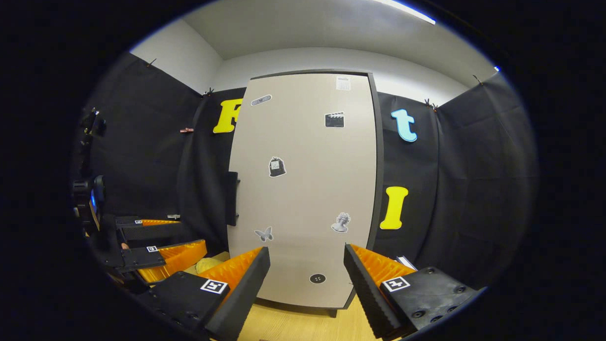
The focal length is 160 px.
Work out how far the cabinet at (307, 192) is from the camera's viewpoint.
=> Approximately 12in.
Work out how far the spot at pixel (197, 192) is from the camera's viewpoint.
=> Approximately 34in.
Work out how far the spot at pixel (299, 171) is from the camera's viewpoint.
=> Approximately 13in.
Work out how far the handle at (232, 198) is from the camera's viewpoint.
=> Approximately 14in.
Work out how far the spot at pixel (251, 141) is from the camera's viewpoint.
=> Approximately 15in.
